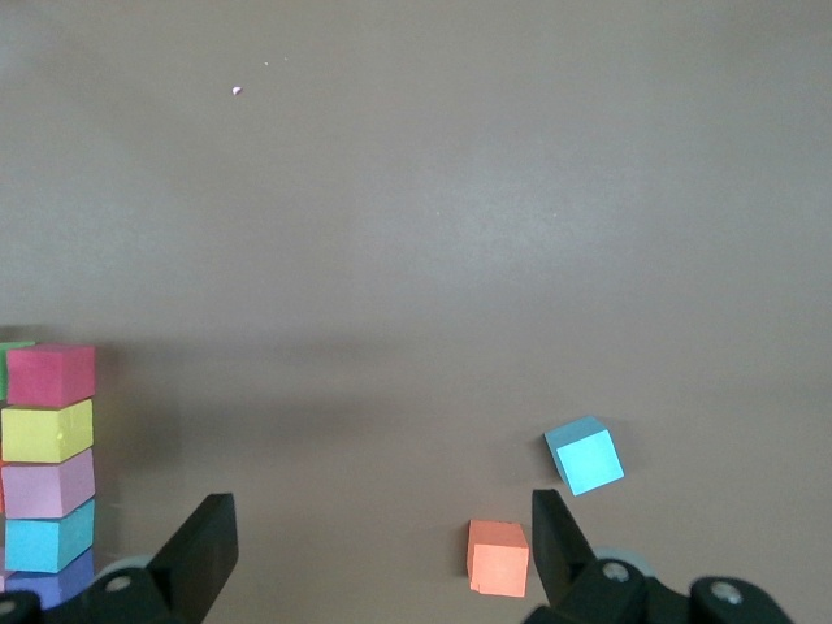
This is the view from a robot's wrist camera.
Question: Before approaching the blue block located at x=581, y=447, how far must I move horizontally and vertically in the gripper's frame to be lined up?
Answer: 7.7in right and 5.3in down

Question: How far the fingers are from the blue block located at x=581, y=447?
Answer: 17.7in

